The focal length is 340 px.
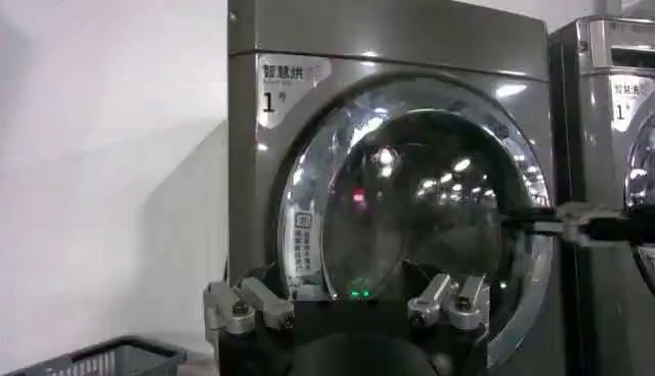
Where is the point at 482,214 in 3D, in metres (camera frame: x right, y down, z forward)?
(0.296, 0.042, 0.648)

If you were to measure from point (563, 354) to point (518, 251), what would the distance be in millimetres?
270

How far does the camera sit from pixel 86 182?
1128mm

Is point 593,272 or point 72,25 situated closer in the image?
point 593,272

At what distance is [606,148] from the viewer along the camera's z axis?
0.74 metres

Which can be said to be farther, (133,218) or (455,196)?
(133,218)

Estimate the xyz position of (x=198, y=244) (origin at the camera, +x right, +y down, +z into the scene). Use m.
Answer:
(-0.474, 0.190, 1.226)

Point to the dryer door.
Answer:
(410, 216)

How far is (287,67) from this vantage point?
0.56 m

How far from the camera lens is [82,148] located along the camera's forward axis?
44.55 inches

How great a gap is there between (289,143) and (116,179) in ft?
2.95

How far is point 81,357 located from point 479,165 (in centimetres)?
117.3

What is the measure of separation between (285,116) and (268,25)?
0.507 feet

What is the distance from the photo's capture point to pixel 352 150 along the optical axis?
22.32 inches

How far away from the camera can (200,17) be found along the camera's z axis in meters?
1.29

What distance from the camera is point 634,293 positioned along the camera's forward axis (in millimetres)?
707

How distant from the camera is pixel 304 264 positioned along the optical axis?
52.4cm

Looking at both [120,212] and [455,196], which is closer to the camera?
[455,196]
